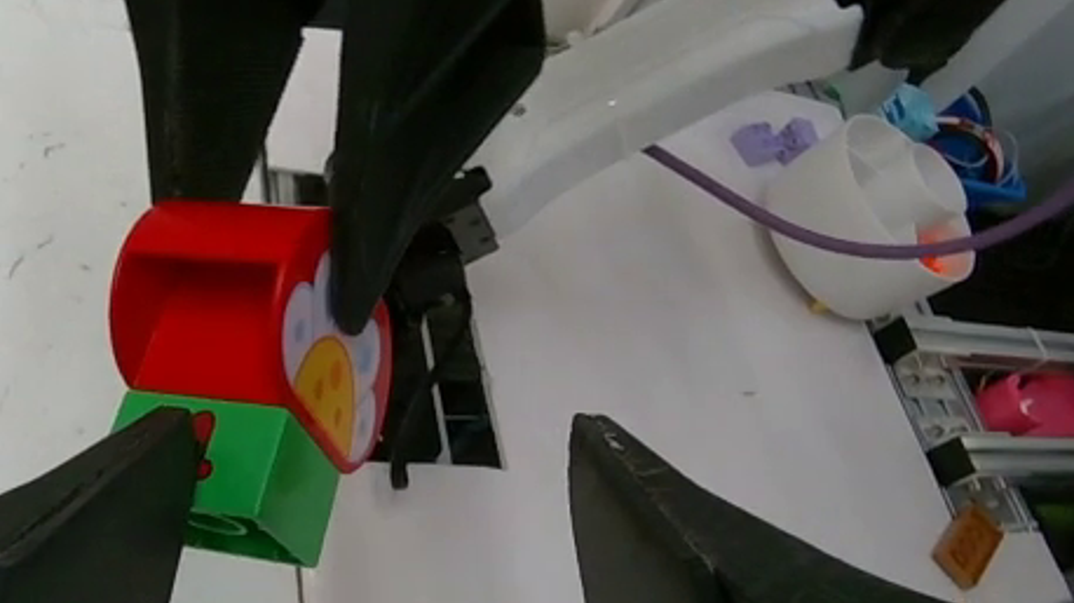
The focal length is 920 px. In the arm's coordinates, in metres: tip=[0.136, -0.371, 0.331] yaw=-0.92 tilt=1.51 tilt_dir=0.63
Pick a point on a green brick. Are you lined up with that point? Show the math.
Green brick: pixel (263, 505)
Going straight down, the gripper lands at: (341, 477)
Error right in the picture ≈ -0.015 m
Error up in the picture ≈ -0.013 m
Picture right, in the arm's axes = (cos(yaw), sin(yaw)) = (cos(-0.92), sin(-0.92)) = (0.606, -0.796)
Picture up, in the arm's axes = (-sin(yaw), cos(yaw)) = (0.796, 0.606)
Move = error right × picture right + error up × picture up = -0.015 × (0.606, -0.796) + (-0.013) × (0.796, 0.606) = (-0.019, 0.004) m
Goal = tip + move = (0.136, -0.371) + (-0.019, 0.004) = (0.117, -0.367) m
Distance to move = √((-0.019)² + 0.004²) = 0.019 m
Lined up (within 0.02 m)? 0.019 < 0.02, so yes
